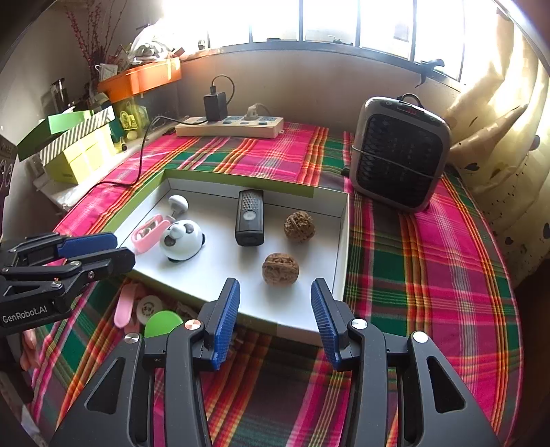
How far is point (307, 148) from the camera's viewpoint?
36.5 centimetres

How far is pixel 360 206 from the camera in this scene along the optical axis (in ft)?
0.819

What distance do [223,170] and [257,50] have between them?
38.9 cm

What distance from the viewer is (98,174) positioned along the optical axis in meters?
0.360

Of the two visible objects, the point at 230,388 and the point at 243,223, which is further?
the point at 243,223

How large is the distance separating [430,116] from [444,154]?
44mm

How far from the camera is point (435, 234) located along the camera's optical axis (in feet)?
0.707

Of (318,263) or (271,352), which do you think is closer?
(271,352)

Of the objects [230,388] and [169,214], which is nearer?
[230,388]

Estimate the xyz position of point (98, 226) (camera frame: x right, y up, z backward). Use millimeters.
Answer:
(-257, 6, -232)

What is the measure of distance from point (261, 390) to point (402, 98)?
13.46 inches

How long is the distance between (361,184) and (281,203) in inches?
4.12

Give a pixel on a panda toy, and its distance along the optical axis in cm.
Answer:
[182,240], 18.8 cm

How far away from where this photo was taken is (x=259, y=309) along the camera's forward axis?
0.527 ft

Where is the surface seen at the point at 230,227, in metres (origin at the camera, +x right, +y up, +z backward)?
(-0.046, 0.004, -0.223)

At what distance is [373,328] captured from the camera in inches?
2.85

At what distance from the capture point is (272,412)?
0.106 metres

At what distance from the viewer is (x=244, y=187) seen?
241 mm
